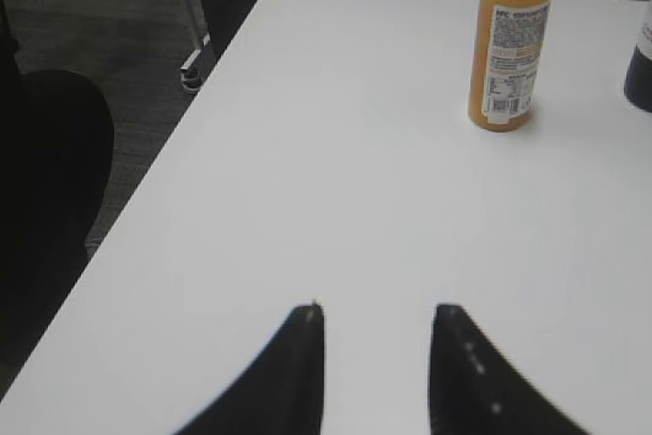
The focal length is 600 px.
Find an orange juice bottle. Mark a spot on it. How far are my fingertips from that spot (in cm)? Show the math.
Where the fingertips would meet: pixel (375, 353), depth ≈ 12.0 cm
Orange juice bottle: pixel (508, 37), depth ≈ 44.9 cm
Ahead = object depth - fingertip depth = 44.9 - 12.0 = 32.9 cm
Right of the fingertips ≈ 10.5 cm
Down from the fingertips ≈ -14.6 cm
Distance = √(ahead² + right² + down²) = √(32.9² + 10.5² + (-14.6)²) = 37.5 cm
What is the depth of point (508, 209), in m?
0.455
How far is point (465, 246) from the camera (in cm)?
43.3
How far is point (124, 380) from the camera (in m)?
0.367
